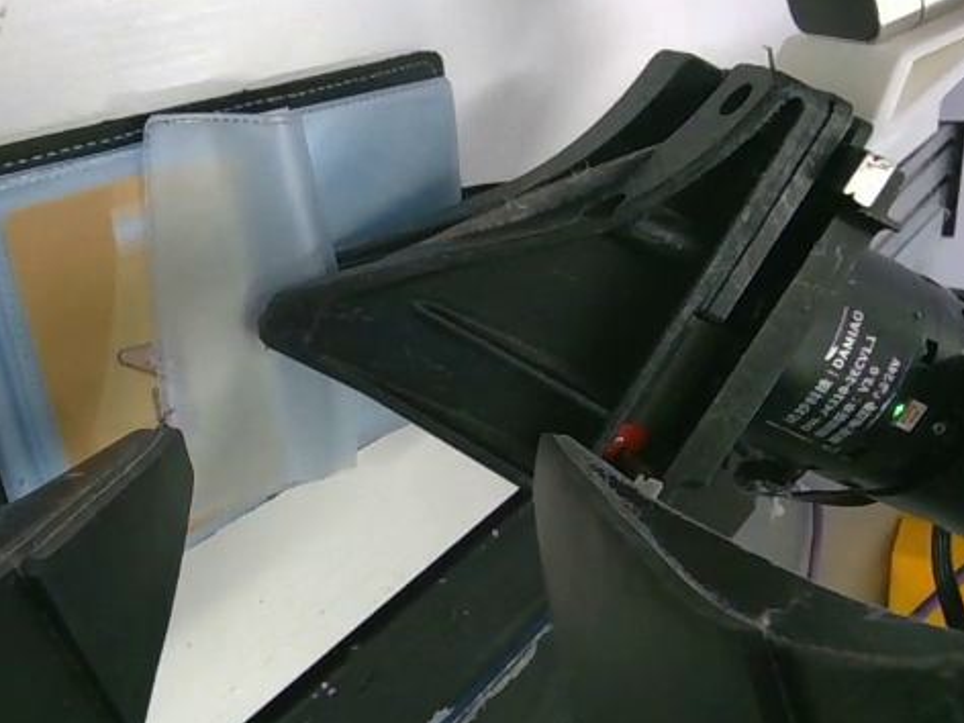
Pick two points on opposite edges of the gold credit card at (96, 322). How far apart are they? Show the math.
Real size ≈ 2.5 cm
Edges: (34, 340), (152, 307)
Size in pixels = √((152 − 34)² + (340 − 307)²) = 123 px
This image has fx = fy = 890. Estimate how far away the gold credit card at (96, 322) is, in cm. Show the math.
Depth = focal length × real size ÷ size in pixels = 890 × 2.5 ÷ 123 = 18.1 cm
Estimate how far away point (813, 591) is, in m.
0.080
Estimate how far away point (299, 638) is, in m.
0.263
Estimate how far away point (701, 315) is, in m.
0.179
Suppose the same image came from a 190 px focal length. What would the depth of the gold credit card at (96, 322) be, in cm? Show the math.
Depth = focal length × real size ÷ size in pixels = 190 × 2.5 ÷ 123 = 3.9 cm
